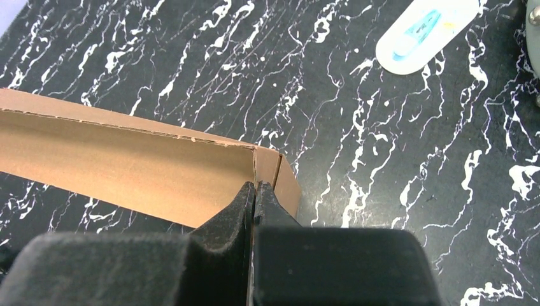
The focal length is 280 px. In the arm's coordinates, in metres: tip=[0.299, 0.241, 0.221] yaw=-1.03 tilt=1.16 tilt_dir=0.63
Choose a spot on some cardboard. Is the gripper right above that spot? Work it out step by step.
Cardboard: pixel (158, 168)
Where the gripper would land: (295, 215)
Error right in the picture ~ -0.077 m
Error up in the picture ~ 0.022 m
Picture right, in the arm's axes = (cos(yaw), sin(yaw)) = (cos(-1.03), sin(-1.03)) = (0.515, -0.857)
Picture up, in the arm's axes = (-sin(yaw), cos(yaw)) = (0.857, 0.515)
Move = error right * picture right + error up * picture up = -0.077 * (0.515, -0.857) + 0.022 * (0.857, 0.515) = (-0.021, 0.077) m
New position = tip + move = (0.299, 0.241) + (-0.021, 0.077) = (0.278, 0.318) m
Distance to move = sqrt((-0.021)**2 + 0.077**2) = 0.080 m
Lined up (within 0.02 m)? 0.080 >= 0.02, so no
